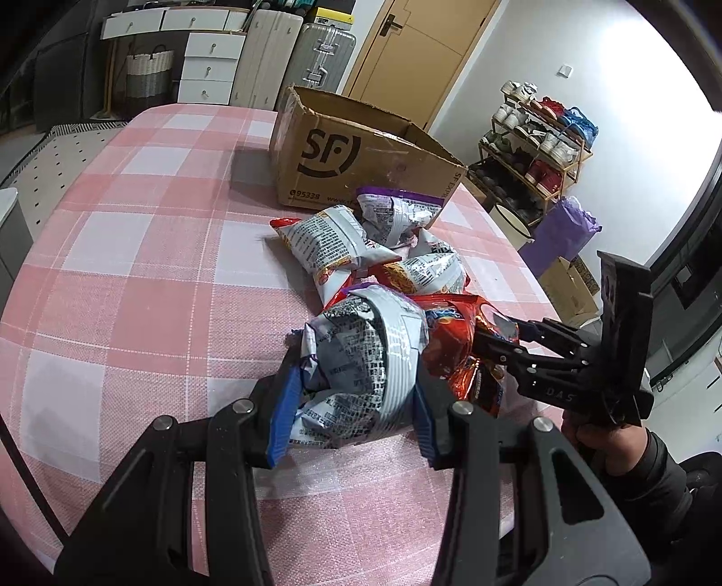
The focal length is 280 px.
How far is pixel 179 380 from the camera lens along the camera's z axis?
0.185 m

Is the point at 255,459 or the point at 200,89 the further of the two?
the point at 200,89

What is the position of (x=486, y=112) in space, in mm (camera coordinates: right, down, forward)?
(1538, -2030, 2556)

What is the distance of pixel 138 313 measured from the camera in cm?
19.9

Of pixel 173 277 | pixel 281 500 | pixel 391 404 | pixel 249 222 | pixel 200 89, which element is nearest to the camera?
pixel 391 404

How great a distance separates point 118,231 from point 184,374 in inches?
7.92

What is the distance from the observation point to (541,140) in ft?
5.431

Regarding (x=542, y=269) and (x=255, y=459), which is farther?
(x=542, y=269)

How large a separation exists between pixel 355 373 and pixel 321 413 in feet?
0.065

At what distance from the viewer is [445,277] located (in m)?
0.269

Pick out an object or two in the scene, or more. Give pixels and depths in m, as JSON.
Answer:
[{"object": "pink checked tablecloth", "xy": [135, 252], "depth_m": 0.233}, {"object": "wooden door", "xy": [419, 49], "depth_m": 2.402}, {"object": "open SF cardboard box", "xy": [361, 157], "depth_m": 0.330}, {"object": "table stand suitcases", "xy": [325, 54], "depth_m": 1.600}, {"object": "shoe rack", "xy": [536, 149], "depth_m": 1.702}]

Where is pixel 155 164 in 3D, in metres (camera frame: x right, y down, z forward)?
(-0.320, -0.193, 0.330)

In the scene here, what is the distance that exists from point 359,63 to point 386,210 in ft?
10.794

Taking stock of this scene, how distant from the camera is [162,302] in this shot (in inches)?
8.58

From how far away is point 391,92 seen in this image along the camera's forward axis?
9.402 ft

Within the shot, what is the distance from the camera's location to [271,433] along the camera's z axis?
6.7 cm

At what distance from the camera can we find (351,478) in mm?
189

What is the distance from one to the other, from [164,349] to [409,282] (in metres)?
0.230
